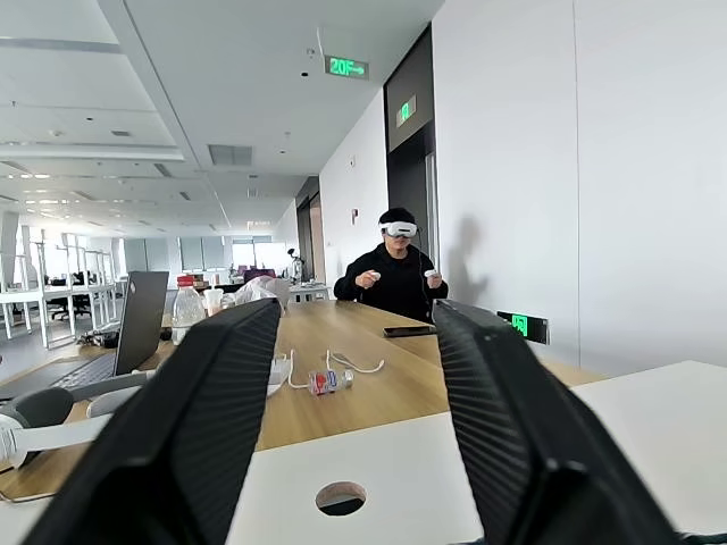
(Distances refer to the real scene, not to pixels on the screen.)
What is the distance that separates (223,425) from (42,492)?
469mm

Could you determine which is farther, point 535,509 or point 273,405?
point 273,405

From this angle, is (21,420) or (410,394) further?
(410,394)

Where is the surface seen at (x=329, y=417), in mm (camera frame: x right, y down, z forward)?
(-56, 193, 526)

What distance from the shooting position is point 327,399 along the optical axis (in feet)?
1.961

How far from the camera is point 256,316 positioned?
8.5 cm

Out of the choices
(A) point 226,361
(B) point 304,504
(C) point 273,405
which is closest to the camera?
(A) point 226,361

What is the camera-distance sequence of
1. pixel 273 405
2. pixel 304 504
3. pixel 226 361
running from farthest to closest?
pixel 273 405, pixel 304 504, pixel 226 361

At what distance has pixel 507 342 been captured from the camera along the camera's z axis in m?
0.069

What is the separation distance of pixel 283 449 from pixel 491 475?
0.421m

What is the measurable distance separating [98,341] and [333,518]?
1.213m

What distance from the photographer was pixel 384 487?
0.351 meters

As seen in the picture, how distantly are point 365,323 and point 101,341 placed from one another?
0.892m

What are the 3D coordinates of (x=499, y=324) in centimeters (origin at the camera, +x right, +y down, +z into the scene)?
(2.9, 0.7, 7.4)

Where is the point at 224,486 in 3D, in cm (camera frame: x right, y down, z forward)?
(-2.8, 3.8, 6.8)

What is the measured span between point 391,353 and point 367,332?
280 mm

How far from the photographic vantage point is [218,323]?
0.247ft

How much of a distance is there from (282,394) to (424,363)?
1.047ft

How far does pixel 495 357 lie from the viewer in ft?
0.218

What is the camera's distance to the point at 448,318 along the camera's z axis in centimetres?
8.8

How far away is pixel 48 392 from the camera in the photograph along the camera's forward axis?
46.0cm

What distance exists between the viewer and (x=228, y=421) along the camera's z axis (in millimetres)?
70
